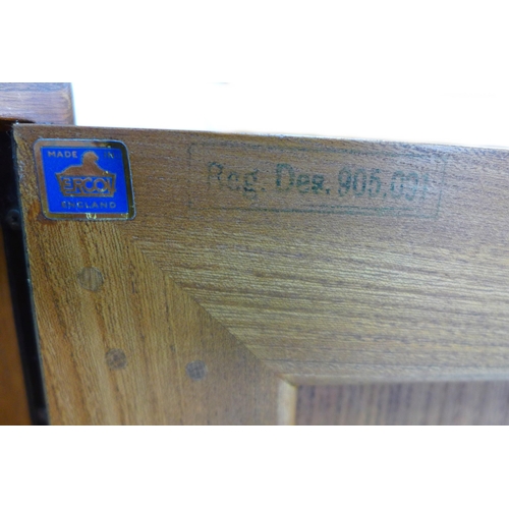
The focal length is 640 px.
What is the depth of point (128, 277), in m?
0.170
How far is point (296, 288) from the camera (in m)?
0.174
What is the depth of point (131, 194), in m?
0.161
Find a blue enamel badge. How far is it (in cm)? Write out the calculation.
Location: (85, 179)
Endpoints: (36, 161), (133, 196)
Apparent size = √((133 − 36)² + (196 − 161)²) = 103 px
True size ≈ 2.6 cm
Distance = focal length × true size / apparent size = 640 × 2.6 / 103 = 16.2 cm
